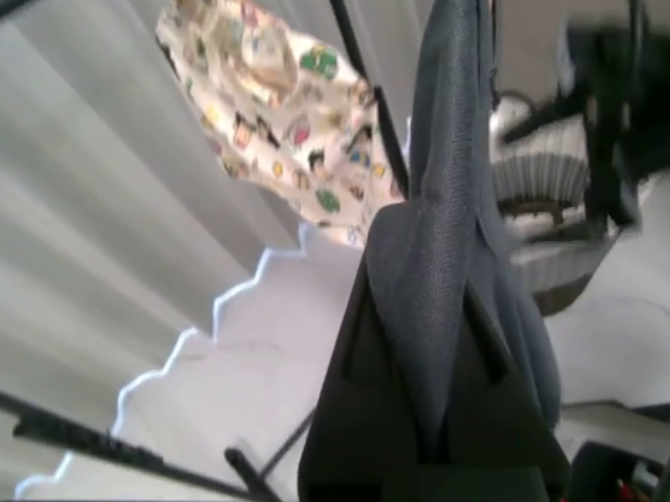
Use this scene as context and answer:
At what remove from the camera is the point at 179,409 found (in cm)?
142.7

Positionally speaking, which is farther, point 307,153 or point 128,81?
point 128,81

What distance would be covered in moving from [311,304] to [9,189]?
2.743 feet

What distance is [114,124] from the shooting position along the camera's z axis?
111.3 cm

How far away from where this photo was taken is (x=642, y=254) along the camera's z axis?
3.925ft

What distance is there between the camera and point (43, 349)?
4.210 feet

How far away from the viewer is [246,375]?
1.42m

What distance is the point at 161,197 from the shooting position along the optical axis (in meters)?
1.28

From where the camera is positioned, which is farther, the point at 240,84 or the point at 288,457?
the point at 288,457

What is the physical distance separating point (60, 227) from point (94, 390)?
564mm

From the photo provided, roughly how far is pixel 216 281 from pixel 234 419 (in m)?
0.45

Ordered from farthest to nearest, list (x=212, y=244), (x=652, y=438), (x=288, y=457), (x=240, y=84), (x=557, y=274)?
(x=212, y=244) > (x=288, y=457) > (x=557, y=274) > (x=652, y=438) > (x=240, y=84)

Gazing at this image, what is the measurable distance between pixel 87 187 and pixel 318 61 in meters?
0.83

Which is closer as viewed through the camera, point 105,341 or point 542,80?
point 105,341

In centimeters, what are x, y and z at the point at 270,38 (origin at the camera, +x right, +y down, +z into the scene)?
(-8.0, -26.7, 58.5)

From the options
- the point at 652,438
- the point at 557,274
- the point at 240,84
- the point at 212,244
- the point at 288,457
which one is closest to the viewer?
the point at 240,84

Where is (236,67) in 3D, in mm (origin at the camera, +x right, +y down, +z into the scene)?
(-131, -247, 628)

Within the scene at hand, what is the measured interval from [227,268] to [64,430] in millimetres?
900

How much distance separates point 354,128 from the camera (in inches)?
23.84

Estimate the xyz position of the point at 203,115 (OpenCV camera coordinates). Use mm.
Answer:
(-208, -217, 754)

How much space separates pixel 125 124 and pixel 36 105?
182 millimetres

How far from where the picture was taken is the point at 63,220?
3.725ft

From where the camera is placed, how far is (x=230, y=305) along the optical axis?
159.2cm
